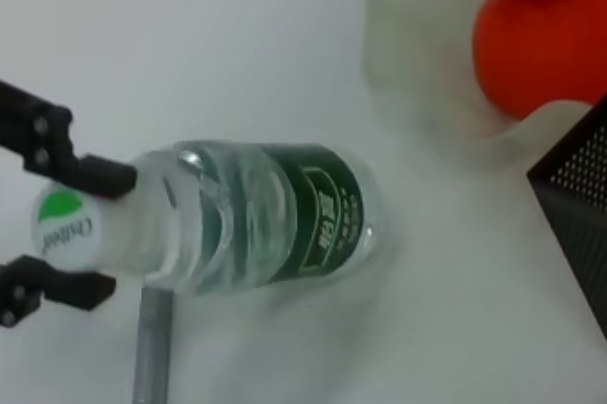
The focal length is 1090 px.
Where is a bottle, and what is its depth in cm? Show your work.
Pixel: (220, 214)
Edge pixels: (208, 142), (208, 290)
Apparent span = 290 - 142 = 148 px
Real span ≈ 5.4 cm
Depth = focal length · real span / apparent span = 1090 · 5.4 / 148 = 39.8 cm
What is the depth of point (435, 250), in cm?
48.4
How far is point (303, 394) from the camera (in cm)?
46.9
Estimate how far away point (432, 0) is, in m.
0.544
